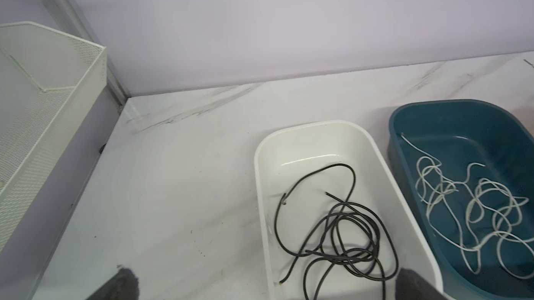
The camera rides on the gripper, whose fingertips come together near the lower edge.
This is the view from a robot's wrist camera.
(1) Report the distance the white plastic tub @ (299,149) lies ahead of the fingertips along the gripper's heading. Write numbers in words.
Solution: Eleven inches.
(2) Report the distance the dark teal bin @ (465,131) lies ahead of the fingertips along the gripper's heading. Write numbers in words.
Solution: Eleven inches.
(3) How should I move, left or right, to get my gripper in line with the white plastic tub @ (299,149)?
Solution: Right.
